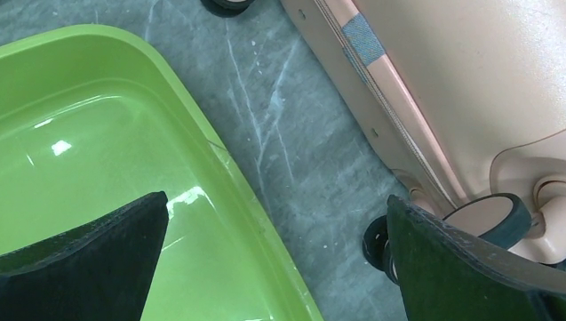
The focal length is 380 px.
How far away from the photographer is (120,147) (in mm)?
346

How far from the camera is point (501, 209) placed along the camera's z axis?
19.5cm

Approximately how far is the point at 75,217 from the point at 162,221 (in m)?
0.23

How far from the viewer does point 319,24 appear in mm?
293

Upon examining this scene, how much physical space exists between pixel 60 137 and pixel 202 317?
0.20 metres

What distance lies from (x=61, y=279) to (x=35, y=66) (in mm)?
260

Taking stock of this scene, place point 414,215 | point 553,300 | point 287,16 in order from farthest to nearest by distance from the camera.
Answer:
point 287,16, point 414,215, point 553,300

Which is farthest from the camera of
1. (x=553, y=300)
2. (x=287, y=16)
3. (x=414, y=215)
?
(x=287, y=16)

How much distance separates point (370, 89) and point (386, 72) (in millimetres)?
21

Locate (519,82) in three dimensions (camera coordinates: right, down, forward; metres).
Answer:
(0.114, -0.038, 0.181)

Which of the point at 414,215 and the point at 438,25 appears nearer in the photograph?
the point at 414,215

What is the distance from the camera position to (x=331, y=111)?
0.38m

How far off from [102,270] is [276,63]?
1.007ft

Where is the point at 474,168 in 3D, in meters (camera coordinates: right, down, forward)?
(0.113, 0.005, 0.223)

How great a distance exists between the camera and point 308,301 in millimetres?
282

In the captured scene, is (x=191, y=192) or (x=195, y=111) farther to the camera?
(x=191, y=192)

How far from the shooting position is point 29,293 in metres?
0.07

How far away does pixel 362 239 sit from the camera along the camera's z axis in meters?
0.38

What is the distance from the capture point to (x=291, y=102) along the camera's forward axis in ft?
1.24

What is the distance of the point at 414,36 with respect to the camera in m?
0.21

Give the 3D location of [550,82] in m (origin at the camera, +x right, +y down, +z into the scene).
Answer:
(0.126, -0.037, 0.176)

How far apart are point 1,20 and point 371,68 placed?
0.33 metres

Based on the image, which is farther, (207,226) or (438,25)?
(207,226)
